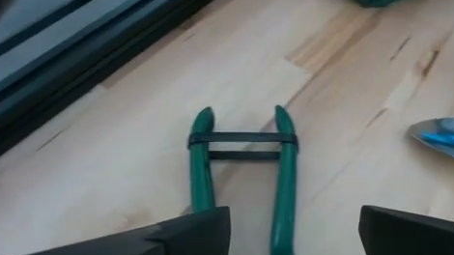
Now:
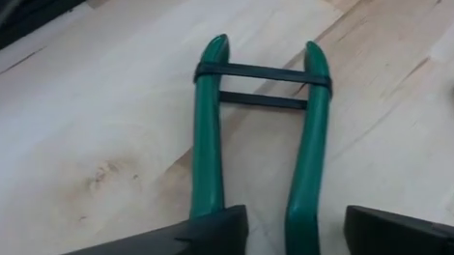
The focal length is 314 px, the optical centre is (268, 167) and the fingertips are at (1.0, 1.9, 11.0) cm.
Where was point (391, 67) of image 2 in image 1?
[354, 118]
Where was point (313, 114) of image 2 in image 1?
[284, 166]
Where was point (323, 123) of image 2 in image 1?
[292, 173]
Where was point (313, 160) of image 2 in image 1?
[287, 203]
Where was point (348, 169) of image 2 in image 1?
[320, 211]
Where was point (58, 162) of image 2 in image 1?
[88, 219]
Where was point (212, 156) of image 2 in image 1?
[206, 207]
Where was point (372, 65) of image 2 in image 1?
[338, 118]
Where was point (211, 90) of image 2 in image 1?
[201, 154]
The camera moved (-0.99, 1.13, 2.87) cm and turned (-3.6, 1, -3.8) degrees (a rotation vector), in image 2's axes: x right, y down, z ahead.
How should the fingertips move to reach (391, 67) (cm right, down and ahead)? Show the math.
Match in image 1: (354, 118)
Lens distortion: small
With the camera's turn undone = (354, 118) rotated by (3.6, -1, 3.8) degrees = (353, 104)
Disparity in x = 353 − 391 = -38 px
Pixels from centre = 353 − 268 = 85 px
Depth = (focal length × move right − pixels from centre × move ahead) / disparity = (314 × (-0.99) − 85 × 2.87) / (-38) = (-310.86 − 243.95) / (-38) = -554.81 / (-38) = 14.6 cm
Right of the camera = (x − centre x) × depth / focal length = (391 − 268) × 14.6 / 314 = 5.7 cm
Down from the camera = (y − centre y) × depth / focal length = (67 − 167) × 14.6 / 314 = -4.6 cm
From the fingertips = (right, down, depth) − fingertips = (5.7, -4.6, 14.6) − (1.0, 1.9, 11.0) = (4.7, -6.5, 3.6) cm
Would closing now pinch that exact spot? no
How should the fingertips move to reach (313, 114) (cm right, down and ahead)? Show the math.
Match in image 1: (284, 166)
Lens distortion: small
With the camera's turn undone = (284, 166) rotated by (3.6, -1, 3.8) degrees = (279, 147)
Disparity in x = 279 − 313 = -34 px
Pixels from centre = 279 − 268 = 11 px
Depth = (focal length × move right − pixels from centre × move ahead) / disparity = (314 × (-0.99) − 11 × 2.87) / (-34) = (-310.86 − 31.57) / (-34) = -342.43 / (-34) = 10.1 cm
Right of the camera = (x − centre x) × depth / focal length = (313 − 268) × 10.1 / 314 = 1.4 cm
Down from the camera = (y − centre y) × depth / focal length = (114 − 167) × 10.1 / 314 = -1.7 cm
From the fingertips = (right, down, depth) − fingertips = (1.4, -1.7, 10.1) − (1.0, 1.9, 11.0) = (0.4, -3.6, -0.9) cm
Would closing now pinch that exact spot? no
